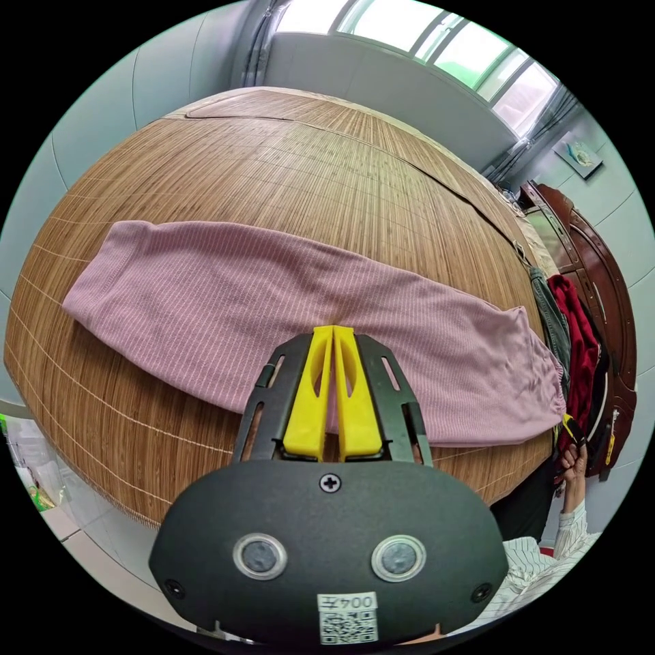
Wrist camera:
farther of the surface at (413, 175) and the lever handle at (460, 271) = not in this picture
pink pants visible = yes
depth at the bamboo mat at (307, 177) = 10.0 inches
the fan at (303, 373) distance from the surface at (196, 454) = not found
